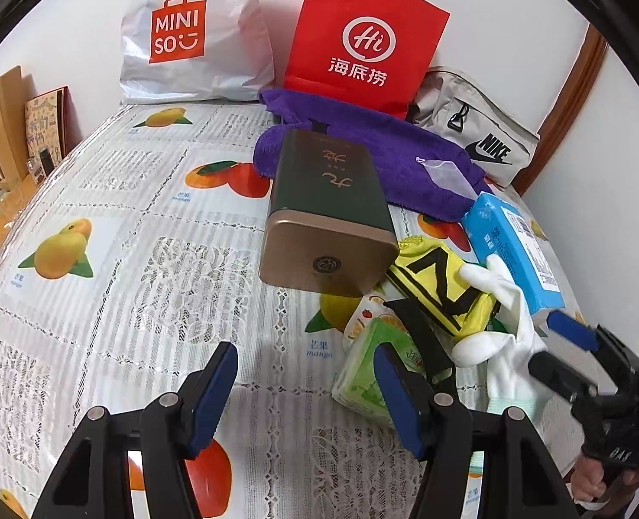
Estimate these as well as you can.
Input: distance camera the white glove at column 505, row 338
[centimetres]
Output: Roughly 13.9 cm
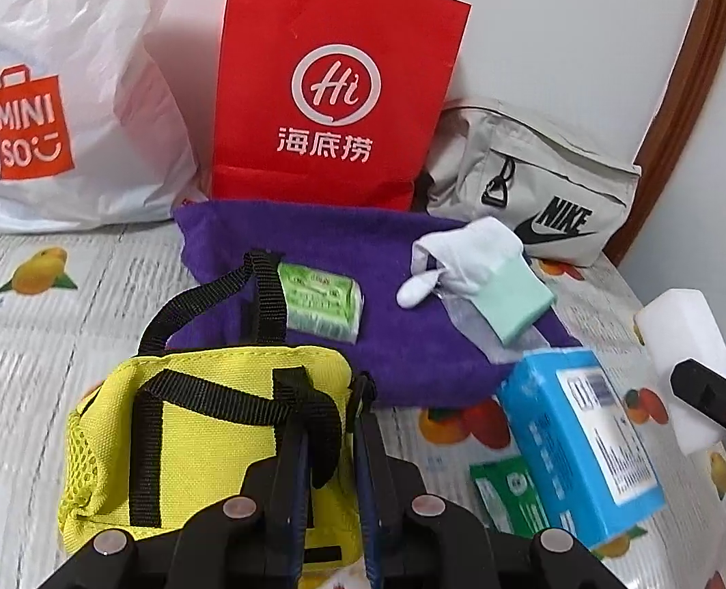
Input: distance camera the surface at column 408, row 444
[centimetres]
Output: Roughly 28.6 cm
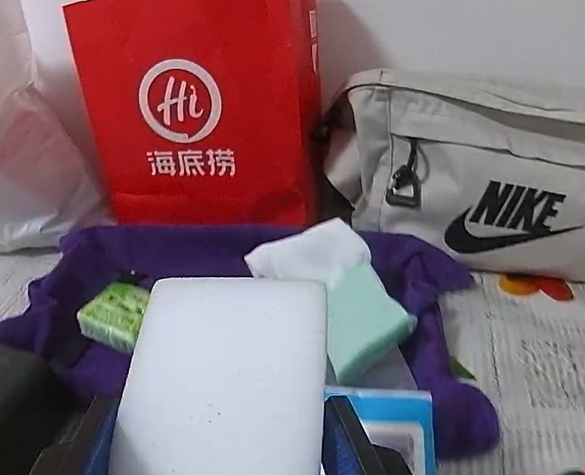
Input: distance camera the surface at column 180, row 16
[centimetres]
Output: Roughly 38.4 cm
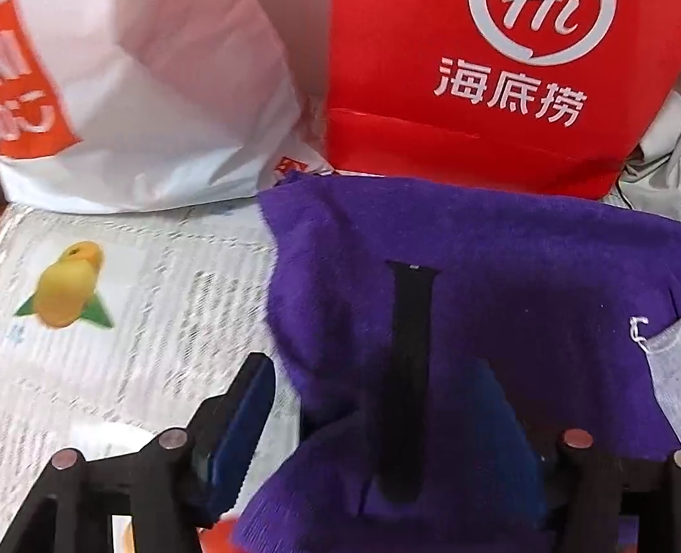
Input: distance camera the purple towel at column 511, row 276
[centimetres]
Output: Roughly 23.5 cm
